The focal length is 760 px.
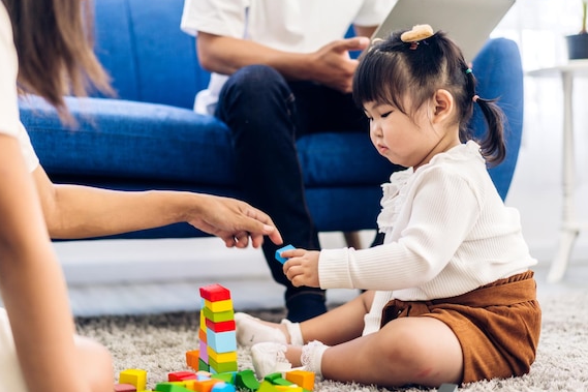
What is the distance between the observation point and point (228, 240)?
109cm

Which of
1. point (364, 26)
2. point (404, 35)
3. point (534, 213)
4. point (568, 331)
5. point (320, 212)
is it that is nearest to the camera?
point (404, 35)

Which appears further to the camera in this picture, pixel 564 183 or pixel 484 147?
pixel 564 183

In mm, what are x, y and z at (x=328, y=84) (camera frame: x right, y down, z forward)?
(79, -257, 1741)

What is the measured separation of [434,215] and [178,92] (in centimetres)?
129

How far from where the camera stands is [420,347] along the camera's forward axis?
3.27 ft

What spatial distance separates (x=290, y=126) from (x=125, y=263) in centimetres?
114

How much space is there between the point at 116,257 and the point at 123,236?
88 centimetres

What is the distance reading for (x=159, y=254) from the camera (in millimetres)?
2566

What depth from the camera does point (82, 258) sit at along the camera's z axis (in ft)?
8.20

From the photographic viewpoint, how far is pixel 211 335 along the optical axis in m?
1.06

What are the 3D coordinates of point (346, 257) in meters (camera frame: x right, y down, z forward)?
(0.07, 0.09, 1.07)

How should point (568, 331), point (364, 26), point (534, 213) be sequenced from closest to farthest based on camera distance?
1. point (568, 331)
2. point (364, 26)
3. point (534, 213)

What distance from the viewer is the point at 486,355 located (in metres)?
1.06

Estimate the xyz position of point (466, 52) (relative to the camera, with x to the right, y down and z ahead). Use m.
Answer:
(0.36, -0.30, 1.60)

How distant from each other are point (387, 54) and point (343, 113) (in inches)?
24.8

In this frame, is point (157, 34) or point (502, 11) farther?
point (157, 34)

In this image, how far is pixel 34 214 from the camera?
546 millimetres

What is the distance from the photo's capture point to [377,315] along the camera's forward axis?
1.18 m

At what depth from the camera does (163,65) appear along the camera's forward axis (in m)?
2.17

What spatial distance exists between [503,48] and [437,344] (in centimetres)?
88

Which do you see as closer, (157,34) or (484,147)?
(484,147)

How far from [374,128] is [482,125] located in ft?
1.40
